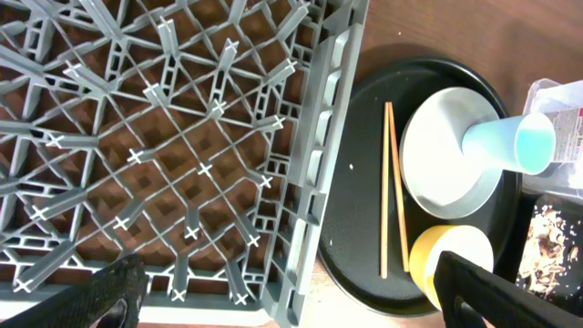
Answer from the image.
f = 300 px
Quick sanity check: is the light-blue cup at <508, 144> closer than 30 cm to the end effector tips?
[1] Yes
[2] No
2

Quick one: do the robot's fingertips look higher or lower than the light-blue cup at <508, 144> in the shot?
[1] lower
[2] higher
1

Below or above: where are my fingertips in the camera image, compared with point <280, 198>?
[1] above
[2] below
2

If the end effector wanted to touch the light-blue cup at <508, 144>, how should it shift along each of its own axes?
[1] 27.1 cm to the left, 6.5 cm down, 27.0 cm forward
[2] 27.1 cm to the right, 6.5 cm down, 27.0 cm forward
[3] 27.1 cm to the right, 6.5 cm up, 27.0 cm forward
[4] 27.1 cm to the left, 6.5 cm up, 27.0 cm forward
2

